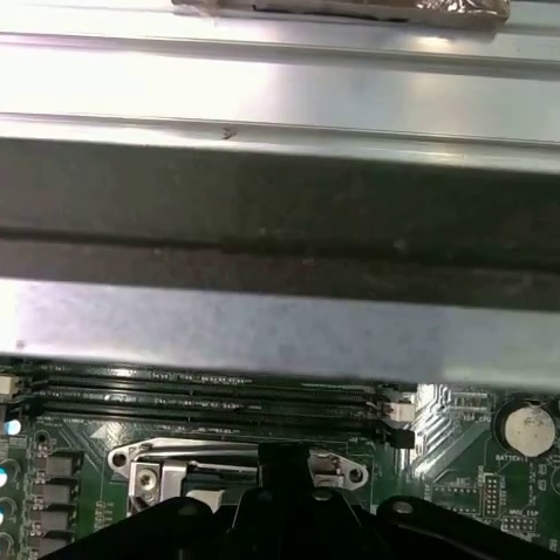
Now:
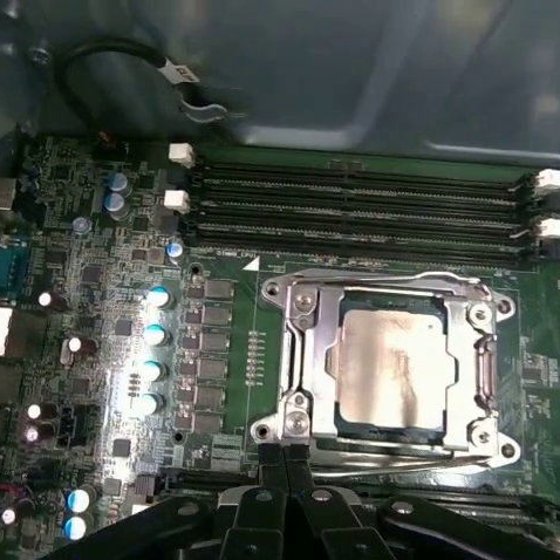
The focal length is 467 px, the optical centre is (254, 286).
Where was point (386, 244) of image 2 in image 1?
[236, 413]
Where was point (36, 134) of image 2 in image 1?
out of view
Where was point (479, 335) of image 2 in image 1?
hidden
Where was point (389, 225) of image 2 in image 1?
[241, 391]
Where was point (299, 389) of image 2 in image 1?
out of view
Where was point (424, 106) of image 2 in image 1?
hidden
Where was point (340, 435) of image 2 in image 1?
out of view
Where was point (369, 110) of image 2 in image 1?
hidden
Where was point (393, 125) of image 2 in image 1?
hidden
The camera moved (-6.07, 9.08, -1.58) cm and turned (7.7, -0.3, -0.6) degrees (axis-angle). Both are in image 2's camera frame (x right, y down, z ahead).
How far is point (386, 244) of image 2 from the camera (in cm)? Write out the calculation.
Same point in image 1: (236, 413)
Lens distortion: small
Corrected for the turn = (236, 413) rotated by (-7.7, 0.3, 0.6) degrees = (236, 483)
Disparity in y = 483 − 244 = 239 px
Pixels from centre = 483 − 286 = 197 px
Depth = (focal length × move down − pixels from centre × move ahead) / disparity = (467 × 9.08 − 197 × (-1.58)) / 239 = (4240.36 − (-311.26)) / 239 = 4551.62 / 239 = 19.0 cm
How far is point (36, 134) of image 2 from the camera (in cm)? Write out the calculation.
Same point in image 1: out of view, so can't triangulate
Estimated depth ≈ 20.3 cm
